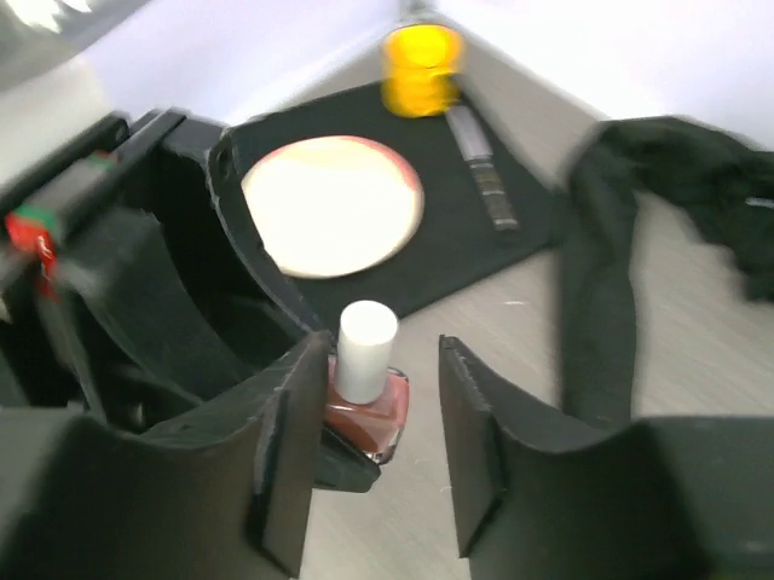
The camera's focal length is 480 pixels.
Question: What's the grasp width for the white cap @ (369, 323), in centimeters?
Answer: Roughly 1.4 cm.

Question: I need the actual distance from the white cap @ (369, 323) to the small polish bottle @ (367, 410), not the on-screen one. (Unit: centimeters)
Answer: Around 3.5 cm, point to point.

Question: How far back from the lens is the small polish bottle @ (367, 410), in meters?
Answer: Its depth is about 0.148 m.

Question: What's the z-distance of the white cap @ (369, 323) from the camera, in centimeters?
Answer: 12.8 cm.

